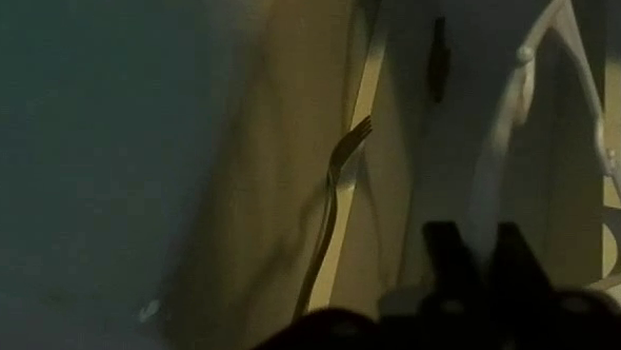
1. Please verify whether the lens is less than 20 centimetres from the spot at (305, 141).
no
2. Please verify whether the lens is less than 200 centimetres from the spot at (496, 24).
yes
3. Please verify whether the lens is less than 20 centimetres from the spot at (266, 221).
no
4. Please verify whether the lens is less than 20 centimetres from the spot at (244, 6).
no
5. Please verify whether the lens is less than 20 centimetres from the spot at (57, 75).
no
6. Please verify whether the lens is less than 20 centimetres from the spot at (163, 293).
no
